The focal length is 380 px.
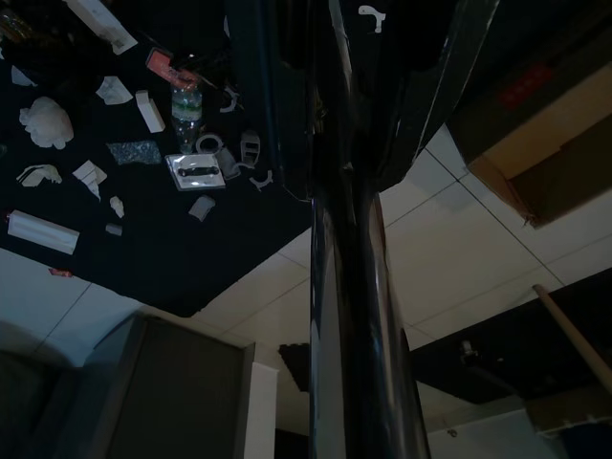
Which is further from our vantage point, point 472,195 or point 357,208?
point 472,195

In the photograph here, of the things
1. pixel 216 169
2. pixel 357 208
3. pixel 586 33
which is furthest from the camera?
pixel 216 169

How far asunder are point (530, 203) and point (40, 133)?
1.11 metres

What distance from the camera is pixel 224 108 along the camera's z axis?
2.717ft

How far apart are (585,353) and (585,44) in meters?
0.94

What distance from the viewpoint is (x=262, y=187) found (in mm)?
999

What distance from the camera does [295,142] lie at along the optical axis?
76 mm

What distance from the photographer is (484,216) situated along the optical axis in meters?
1.09

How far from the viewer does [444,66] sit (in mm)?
61

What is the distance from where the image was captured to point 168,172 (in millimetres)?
959

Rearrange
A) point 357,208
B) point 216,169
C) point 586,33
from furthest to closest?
point 216,169 > point 586,33 > point 357,208

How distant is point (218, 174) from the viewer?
944 millimetres

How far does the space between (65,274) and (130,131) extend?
2.219ft

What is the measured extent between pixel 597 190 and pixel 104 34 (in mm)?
1043

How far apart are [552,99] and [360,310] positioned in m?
0.76

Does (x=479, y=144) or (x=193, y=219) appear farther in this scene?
(x=193, y=219)

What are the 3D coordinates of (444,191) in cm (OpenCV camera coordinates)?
(36.7, -11.1, 102.4)

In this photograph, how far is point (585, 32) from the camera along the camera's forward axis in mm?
674

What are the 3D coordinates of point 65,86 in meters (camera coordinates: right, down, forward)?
(-0.421, -0.254, 0.659)

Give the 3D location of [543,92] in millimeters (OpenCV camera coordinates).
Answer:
(425, -253, 683)

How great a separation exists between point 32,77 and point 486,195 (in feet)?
3.43

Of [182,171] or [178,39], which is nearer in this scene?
[178,39]

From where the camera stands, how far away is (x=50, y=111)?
0.79 metres
